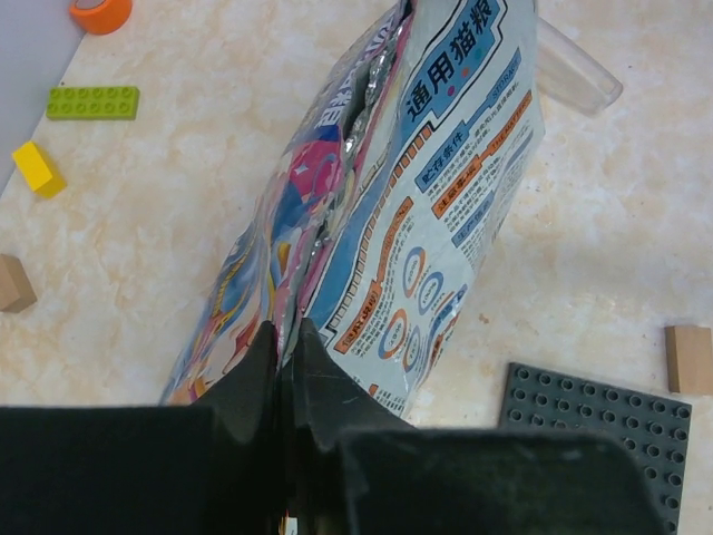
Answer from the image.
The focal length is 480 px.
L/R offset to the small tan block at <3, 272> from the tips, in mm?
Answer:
268 mm left
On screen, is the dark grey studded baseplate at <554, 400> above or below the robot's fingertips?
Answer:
below
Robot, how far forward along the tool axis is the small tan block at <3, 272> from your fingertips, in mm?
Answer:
204 mm
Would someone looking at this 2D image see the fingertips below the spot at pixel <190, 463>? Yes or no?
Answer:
no
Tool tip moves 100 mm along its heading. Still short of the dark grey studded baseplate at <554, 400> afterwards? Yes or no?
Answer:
no
